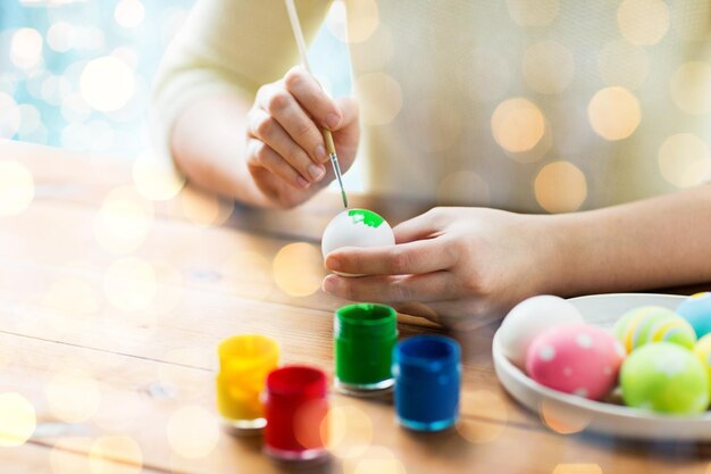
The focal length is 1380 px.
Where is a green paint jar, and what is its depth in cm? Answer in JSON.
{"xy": [364, 347], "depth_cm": 79.8}
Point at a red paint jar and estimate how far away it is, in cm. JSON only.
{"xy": [295, 413], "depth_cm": 73.4}
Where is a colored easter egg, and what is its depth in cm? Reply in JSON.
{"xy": [576, 359], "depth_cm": 75.6}
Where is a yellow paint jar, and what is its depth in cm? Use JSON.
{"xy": [244, 379], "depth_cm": 76.2}
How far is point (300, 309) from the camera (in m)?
0.935
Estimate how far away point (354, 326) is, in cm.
79.7
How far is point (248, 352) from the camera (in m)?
0.794
